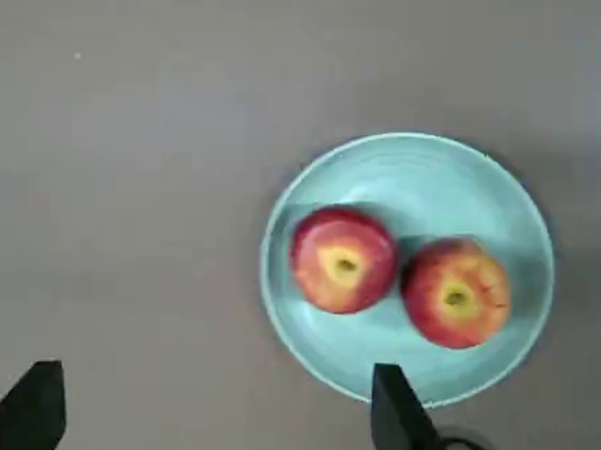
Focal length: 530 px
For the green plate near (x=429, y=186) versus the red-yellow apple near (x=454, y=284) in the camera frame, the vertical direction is up.
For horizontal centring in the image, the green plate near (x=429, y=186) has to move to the left.
